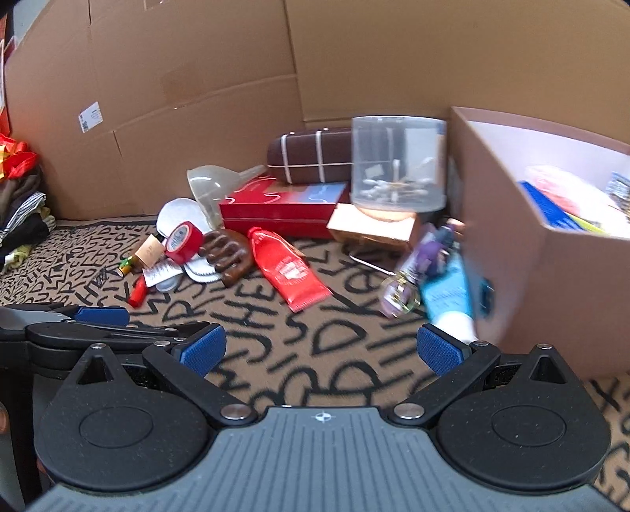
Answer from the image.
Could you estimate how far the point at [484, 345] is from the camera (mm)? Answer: 84 mm
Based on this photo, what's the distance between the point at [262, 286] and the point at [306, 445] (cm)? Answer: 23.3 cm
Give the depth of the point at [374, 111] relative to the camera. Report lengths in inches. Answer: 12.5 in
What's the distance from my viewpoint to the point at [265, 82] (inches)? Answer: 12.7 in
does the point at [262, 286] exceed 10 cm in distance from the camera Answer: Yes
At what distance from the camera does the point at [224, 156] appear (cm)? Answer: 39.2 cm
